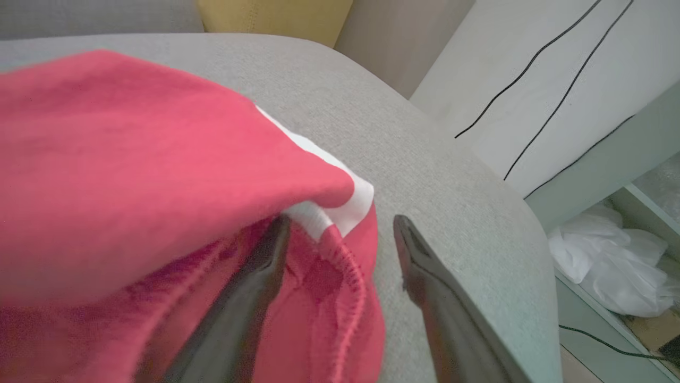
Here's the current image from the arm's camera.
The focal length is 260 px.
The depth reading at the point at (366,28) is 60.7 centimeters.
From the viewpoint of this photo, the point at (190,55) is 22.4 centimeters away.
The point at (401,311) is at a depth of 14.2 centimeters.
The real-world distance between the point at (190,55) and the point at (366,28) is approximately 51.4 centimeters.
